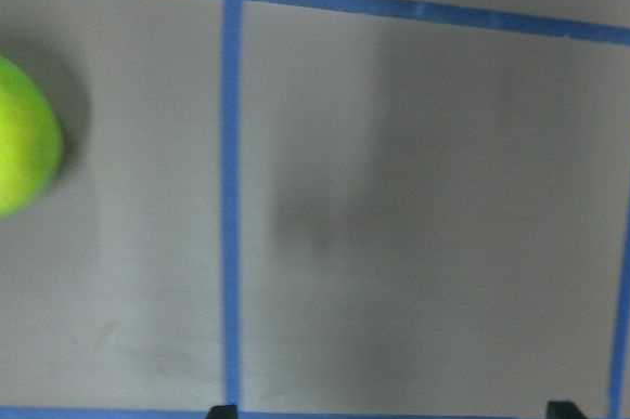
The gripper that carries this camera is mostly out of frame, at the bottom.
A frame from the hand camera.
From the fingertips, how far forward (along the gripper axis) is the lime green apple at column 29, row 128?
about 72 millimetres
Could you tell me how far to the left or right the lime green apple at column 29, row 128 is from the fingers?
left: 155 millimetres
wrist cam says up or down from the gripper's centerline for the lime green apple at column 29, row 128?
up
